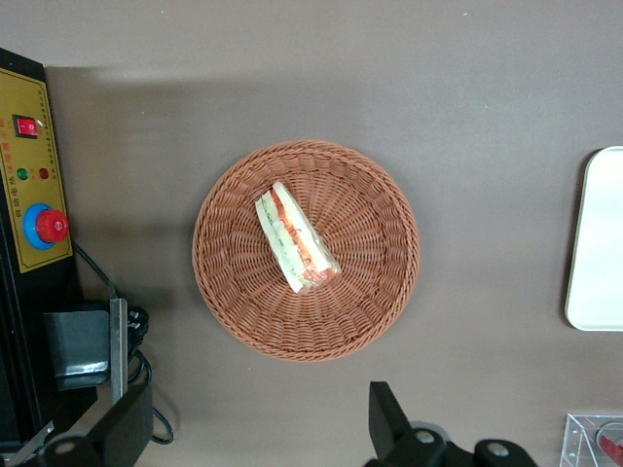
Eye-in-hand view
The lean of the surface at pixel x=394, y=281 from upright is 43°.
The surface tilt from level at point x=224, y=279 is 48°.
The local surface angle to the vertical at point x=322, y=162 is 54°.
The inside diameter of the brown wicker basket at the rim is 27.0 centimeters.
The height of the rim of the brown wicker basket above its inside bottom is 4.0 centimeters.
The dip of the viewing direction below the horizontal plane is 82°.
